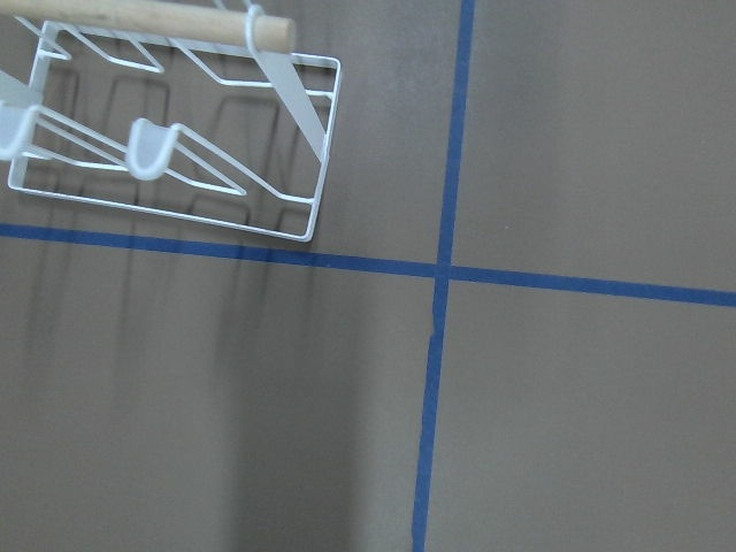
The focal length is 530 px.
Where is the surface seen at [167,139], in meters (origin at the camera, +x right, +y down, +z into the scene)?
(-0.088, -0.058, 0.231)

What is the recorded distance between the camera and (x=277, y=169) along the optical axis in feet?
1.271

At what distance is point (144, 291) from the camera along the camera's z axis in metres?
0.388

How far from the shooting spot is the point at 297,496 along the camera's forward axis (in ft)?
1.212

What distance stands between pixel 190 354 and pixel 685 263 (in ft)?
1.152

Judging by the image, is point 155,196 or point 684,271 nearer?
point 684,271

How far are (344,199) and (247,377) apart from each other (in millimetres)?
145

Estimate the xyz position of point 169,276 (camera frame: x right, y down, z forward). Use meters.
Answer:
(-0.145, 0.002, 0.387)

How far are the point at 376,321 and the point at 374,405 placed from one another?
5.8 centimetres

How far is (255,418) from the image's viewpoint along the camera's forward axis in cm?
37.5

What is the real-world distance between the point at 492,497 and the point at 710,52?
345 millimetres

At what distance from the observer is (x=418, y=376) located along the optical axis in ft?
1.213

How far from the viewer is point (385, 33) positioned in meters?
0.389

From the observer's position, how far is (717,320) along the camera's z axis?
0.358m

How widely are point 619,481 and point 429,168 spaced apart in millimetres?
249

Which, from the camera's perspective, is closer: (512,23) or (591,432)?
(591,432)

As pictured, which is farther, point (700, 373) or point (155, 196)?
point (155, 196)

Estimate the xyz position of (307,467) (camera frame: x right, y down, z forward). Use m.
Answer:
(-0.043, 0.135, 0.370)

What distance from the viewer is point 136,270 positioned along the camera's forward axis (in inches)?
15.32

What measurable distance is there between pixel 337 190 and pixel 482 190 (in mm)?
103

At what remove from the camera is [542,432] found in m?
0.361
